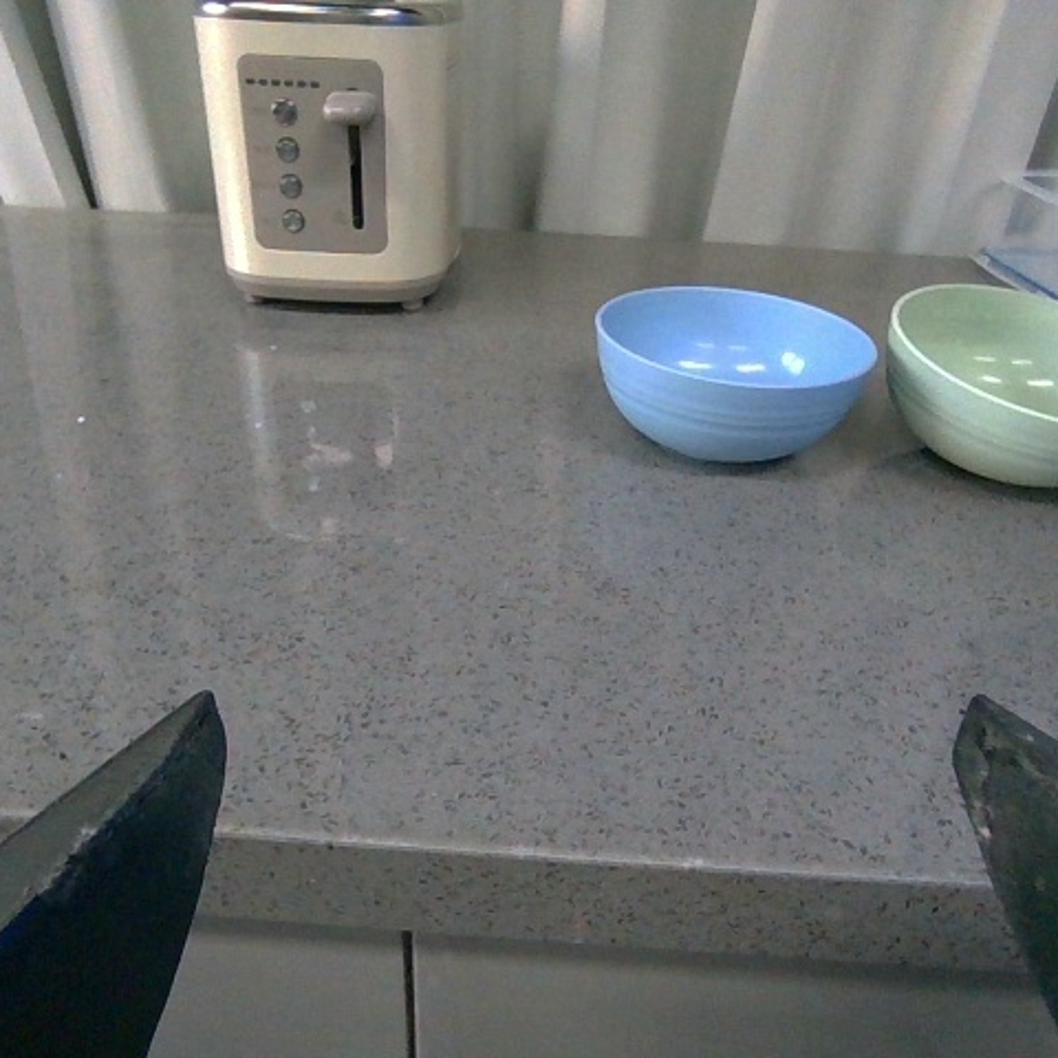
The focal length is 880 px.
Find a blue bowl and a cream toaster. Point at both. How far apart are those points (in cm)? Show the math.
Blue bowl: pixel (728, 351), depth ≈ 47.6 cm
Cream toaster: pixel (331, 98), depth ≈ 49.5 cm
Gap across the image ≈ 26.4 cm
Depth gap = 49.5 - 47.6 = 1.9 cm
Distance = √(gap across the image² + depth gap²) = √(26.4² + 1.9²) = 26.5 cm
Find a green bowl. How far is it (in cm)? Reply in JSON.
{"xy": [964, 347], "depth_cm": 47.1}
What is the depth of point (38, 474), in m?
0.393
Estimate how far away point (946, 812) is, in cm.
25.2
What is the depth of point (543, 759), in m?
0.262
